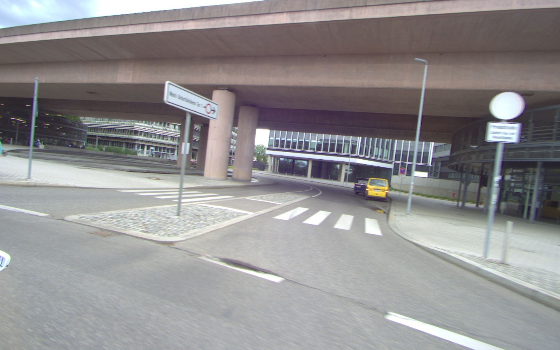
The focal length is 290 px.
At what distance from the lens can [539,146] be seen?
18264mm

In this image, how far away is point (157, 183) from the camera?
54.0ft

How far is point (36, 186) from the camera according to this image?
10515mm

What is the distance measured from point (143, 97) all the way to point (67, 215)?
99.8 feet

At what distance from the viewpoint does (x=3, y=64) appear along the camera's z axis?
36.8 metres

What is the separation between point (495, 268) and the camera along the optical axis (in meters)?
5.67

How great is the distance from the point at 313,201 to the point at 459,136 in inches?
715

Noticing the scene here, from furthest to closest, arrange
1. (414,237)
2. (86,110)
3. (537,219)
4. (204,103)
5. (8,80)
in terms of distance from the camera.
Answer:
(86,110), (8,80), (537,219), (414,237), (204,103)

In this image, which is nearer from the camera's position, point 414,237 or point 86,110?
point 414,237

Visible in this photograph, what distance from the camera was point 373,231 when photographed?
9259 mm

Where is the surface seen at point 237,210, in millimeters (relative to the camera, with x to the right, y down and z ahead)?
(-1491, 1193, 9964)

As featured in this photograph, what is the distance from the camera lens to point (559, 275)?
19.2 ft

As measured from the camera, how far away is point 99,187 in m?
12.2

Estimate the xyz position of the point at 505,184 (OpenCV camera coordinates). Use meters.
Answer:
(20.42, 0.83, 26.01)

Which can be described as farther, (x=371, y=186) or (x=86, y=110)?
(x=86, y=110)

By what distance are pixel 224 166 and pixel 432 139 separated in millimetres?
26513

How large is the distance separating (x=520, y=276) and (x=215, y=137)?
73.5ft

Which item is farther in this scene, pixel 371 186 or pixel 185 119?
pixel 185 119

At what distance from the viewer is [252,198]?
14319 mm

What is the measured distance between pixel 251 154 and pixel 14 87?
1340 inches

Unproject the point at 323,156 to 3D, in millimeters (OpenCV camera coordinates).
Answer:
(10237, -4153, 67522)

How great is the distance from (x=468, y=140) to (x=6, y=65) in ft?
173

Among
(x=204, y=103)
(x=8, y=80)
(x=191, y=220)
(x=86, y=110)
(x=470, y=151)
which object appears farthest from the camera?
(x=86, y=110)
